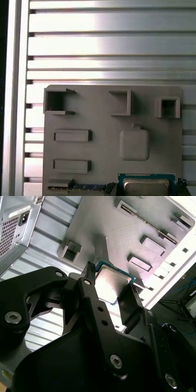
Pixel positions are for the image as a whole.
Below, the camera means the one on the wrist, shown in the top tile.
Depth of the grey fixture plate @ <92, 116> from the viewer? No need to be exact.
Approximately 38 cm.

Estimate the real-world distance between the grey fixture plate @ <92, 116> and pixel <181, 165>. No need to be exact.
Approximately 16 cm.

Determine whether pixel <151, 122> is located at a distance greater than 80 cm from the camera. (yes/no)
No.

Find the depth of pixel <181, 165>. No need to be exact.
Approximately 35 cm.

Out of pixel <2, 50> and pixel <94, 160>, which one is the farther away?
Pixel <2, 50>.

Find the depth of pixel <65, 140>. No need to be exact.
Approximately 38 cm.

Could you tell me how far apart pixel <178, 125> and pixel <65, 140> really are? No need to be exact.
Approximately 18 cm.

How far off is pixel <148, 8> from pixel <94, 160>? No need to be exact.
Approximately 26 cm.

